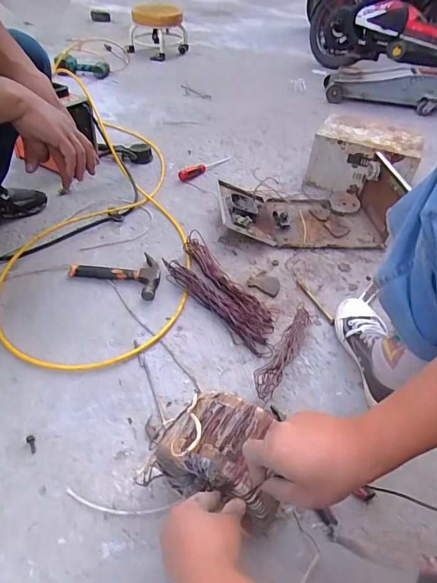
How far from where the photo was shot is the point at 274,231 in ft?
3.43

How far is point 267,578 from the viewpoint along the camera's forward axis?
0.52 m

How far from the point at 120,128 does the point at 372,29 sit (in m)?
1.43

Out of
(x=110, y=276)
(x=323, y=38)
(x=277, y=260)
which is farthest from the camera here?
(x=323, y=38)

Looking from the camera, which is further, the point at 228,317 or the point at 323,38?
the point at 323,38

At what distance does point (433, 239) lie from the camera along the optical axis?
18.82 inches

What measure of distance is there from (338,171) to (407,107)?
91.1cm

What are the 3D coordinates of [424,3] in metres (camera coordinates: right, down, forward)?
(1.059, -1.482, 2.040)

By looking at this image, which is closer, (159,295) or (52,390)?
(52,390)

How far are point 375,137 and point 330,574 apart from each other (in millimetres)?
1094

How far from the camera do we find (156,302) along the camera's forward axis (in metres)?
0.81

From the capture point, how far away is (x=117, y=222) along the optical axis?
1018 millimetres

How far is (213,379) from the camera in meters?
0.71

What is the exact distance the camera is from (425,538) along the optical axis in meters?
0.53

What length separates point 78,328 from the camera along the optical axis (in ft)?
2.47

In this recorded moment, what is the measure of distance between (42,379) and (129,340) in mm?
162

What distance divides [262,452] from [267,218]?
2.657ft

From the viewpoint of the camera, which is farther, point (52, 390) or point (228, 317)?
point (228, 317)

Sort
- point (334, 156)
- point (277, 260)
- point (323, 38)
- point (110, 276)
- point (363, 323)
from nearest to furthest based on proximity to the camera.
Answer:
point (363, 323) < point (110, 276) < point (277, 260) < point (334, 156) < point (323, 38)

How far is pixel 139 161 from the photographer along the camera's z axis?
124.3cm

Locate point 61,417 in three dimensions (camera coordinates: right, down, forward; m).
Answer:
(-0.251, 0.201, 0.632)

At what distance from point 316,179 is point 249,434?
94.5cm

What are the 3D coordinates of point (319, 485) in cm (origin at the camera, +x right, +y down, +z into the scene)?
(9.1, 17.5, 35.7)
